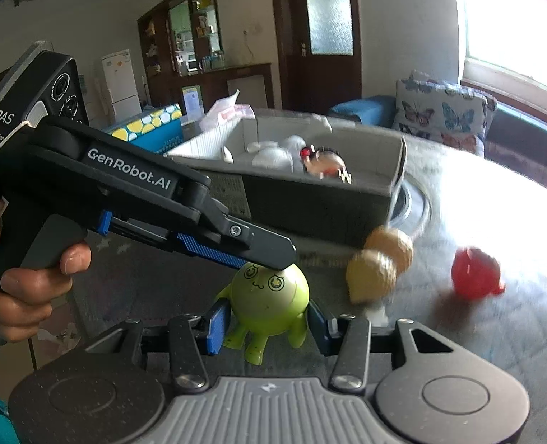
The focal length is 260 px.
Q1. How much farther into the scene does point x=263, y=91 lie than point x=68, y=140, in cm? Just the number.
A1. 247

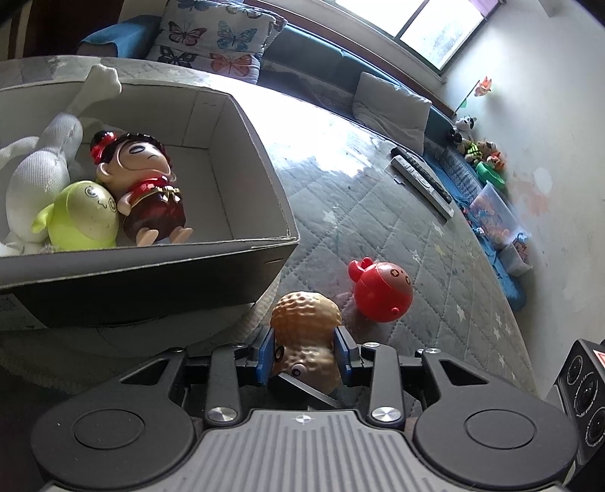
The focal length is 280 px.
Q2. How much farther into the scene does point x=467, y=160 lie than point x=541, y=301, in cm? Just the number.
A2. 49

